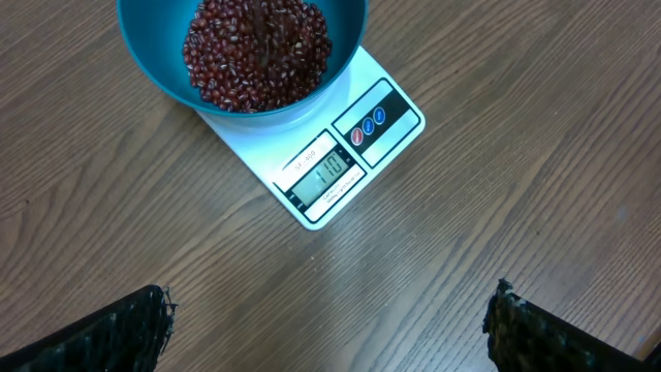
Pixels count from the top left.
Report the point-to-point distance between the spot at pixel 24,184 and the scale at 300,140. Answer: Around 25.1 centimetres.
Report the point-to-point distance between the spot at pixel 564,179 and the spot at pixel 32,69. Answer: Around 52.4 centimetres.
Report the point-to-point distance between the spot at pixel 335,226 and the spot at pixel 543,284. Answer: Around 20.9 centimetres.
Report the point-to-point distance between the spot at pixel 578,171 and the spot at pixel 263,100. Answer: Around 31.6 centimetres.
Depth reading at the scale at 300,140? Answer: Around 29.7 centimetres.
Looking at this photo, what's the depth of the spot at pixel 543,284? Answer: Around 32.0 centimetres.
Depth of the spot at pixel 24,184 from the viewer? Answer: Around 29.8 centimetres.
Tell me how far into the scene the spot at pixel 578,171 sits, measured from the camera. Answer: Around 33.5 centimetres.
